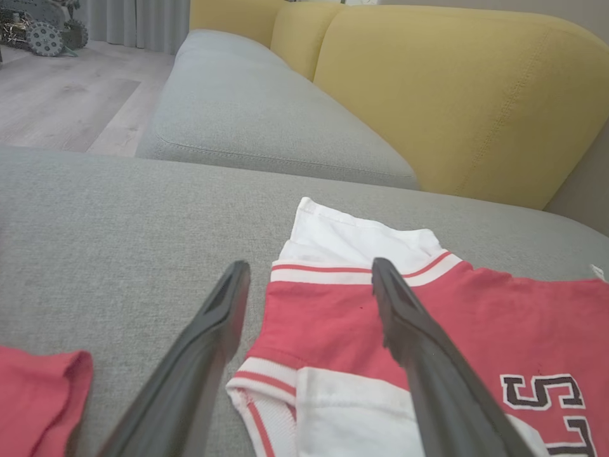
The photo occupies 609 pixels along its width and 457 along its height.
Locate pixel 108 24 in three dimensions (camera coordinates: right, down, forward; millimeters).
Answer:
(-1758, -1832, 2783)

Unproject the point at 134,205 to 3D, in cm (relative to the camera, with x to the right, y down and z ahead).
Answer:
(-13.9, -1.9, 25.6)

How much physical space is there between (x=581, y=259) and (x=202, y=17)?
2.721 m

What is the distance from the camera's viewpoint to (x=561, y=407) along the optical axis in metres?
0.177

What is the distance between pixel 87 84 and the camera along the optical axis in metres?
1.700

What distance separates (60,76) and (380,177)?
200.8cm

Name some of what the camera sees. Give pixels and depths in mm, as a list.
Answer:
- white sleeve [346,241]: 271 mm

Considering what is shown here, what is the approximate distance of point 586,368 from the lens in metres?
0.206

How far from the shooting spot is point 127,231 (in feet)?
0.742

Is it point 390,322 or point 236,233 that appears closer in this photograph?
point 390,322

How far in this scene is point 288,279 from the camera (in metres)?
0.204

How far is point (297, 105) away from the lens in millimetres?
771

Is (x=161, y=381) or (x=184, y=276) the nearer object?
(x=161, y=381)

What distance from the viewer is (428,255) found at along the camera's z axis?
0.878 ft

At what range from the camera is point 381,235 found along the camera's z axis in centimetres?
29.0

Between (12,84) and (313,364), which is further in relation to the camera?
(12,84)

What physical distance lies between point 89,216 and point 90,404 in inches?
5.88

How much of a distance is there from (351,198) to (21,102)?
165.3 cm
